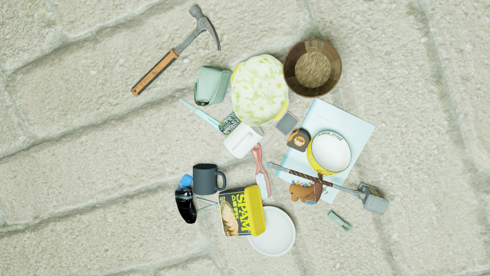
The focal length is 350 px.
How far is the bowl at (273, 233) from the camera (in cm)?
103.4
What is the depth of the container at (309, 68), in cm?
87.3
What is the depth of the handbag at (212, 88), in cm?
95.7
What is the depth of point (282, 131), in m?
0.99
